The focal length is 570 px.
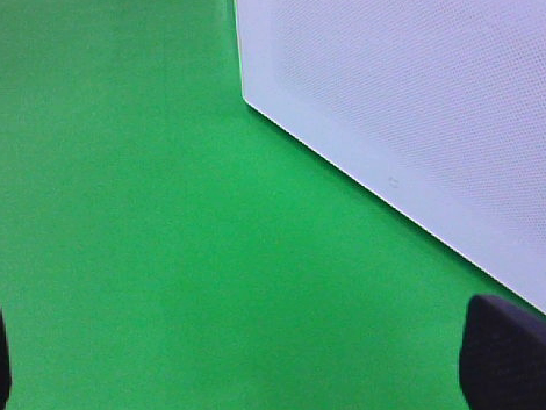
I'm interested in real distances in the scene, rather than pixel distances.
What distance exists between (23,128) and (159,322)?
26.2cm

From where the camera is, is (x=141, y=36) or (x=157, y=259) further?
(x=141, y=36)

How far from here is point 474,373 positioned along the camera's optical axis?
0.394ft

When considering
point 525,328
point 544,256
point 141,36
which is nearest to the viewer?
point 525,328

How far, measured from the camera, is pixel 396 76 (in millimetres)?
374

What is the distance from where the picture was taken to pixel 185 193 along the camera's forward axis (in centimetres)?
49.1

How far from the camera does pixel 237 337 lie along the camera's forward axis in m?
0.407

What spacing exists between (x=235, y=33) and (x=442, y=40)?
34.8 centimetres

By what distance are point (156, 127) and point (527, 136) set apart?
334 mm

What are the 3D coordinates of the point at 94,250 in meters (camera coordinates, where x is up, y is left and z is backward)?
(-0.036, 0.143, -0.455)

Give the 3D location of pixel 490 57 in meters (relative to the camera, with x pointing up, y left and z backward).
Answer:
(0.079, -0.116, -0.315)

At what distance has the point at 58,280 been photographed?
1.436 ft

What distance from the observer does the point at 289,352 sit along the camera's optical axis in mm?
399

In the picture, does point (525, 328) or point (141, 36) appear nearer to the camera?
point (525, 328)

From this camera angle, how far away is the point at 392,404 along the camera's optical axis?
0.376 meters

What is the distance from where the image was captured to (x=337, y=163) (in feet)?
1.598

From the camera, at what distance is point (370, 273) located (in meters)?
0.438

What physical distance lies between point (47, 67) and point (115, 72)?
0.078 m

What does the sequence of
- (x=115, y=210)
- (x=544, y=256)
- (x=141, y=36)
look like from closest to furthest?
(x=544, y=256), (x=115, y=210), (x=141, y=36)

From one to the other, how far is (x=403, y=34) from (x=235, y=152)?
212mm

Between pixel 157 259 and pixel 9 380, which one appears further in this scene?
pixel 157 259

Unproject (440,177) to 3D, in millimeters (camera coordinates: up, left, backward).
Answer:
(19, -114, -400)

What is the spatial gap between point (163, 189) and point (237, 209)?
0.070 meters
